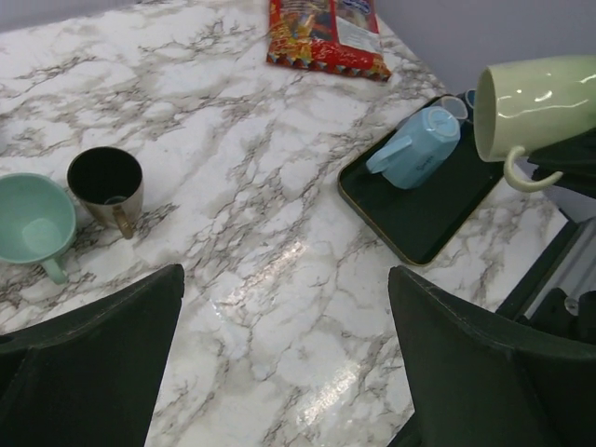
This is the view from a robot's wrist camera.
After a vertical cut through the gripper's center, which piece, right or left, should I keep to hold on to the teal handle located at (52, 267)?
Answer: left
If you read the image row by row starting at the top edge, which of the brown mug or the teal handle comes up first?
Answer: the brown mug
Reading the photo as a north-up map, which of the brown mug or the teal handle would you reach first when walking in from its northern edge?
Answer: the brown mug
